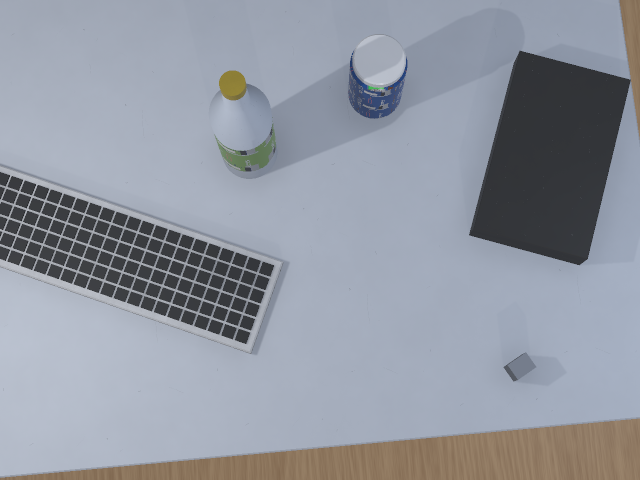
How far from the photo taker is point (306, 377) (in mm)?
1530

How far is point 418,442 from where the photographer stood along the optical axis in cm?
216.8

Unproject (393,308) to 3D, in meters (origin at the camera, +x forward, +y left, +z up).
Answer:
(1.546, -0.098, -0.092)

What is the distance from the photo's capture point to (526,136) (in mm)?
1534

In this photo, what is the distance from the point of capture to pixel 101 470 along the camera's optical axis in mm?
2162

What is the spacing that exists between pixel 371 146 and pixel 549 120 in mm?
242

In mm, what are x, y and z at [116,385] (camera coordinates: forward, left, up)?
(1529, 269, -193)

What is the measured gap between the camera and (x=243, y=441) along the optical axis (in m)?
1.51

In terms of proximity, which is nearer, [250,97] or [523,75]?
[250,97]

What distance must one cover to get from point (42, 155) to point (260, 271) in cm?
34.4

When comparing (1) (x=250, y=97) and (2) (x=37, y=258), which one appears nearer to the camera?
(1) (x=250, y=97)

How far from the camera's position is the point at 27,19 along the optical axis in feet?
5.32

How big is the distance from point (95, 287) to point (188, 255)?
0.13m

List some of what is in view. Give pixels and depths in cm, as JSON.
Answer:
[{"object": "box", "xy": [550, 158], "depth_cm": 152.8}, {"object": "bottle", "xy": [243, 127], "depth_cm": 137.3}]

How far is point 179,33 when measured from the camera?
1618mm

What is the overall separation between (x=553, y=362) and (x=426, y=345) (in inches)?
6.67

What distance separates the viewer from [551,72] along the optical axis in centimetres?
155.0
